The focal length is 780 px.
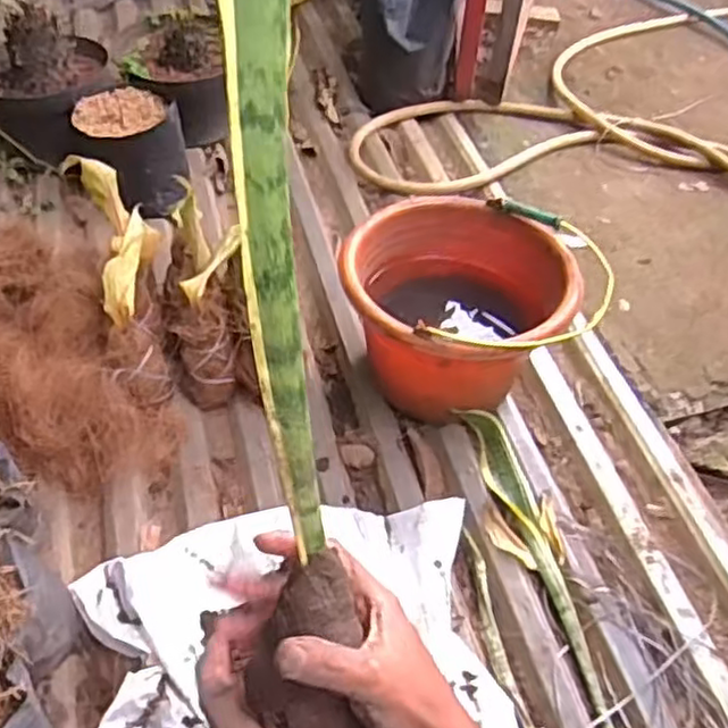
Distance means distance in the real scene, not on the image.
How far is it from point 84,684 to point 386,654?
489 millimetres

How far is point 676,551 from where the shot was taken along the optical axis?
89.5cm

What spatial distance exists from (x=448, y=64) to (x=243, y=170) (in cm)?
122.5

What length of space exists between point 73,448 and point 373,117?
2.899ft

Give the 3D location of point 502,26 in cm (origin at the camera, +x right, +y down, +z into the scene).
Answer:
(24.5, -59.5, 141.5)

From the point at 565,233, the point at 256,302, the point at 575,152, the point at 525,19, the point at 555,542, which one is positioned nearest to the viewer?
the point at 256,302

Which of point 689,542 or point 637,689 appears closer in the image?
point 637,689

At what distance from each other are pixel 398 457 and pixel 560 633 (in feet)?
0.915

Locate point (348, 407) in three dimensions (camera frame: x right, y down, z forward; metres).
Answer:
(-0.021, 0.058, 1.026)

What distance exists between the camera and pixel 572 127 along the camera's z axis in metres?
1.526

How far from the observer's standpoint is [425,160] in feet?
4.575

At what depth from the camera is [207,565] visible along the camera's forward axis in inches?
32.37

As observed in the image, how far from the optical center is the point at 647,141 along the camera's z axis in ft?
4.836

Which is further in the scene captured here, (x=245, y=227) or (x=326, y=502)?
(x=326, y=502)

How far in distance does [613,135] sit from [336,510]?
0.975m

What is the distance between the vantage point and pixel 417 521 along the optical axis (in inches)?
33.44

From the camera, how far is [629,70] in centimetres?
172.8

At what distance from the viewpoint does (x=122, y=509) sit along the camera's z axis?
2.917ft

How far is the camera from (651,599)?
0.852m

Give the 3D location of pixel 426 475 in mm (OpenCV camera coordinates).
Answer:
(76, 137, 948)

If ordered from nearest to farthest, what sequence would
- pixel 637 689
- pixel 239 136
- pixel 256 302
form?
pixel 239 136, pixel 256 302, pixel 637 689

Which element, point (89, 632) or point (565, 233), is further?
point (565, 233)

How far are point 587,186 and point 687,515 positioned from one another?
66.7 centimetres
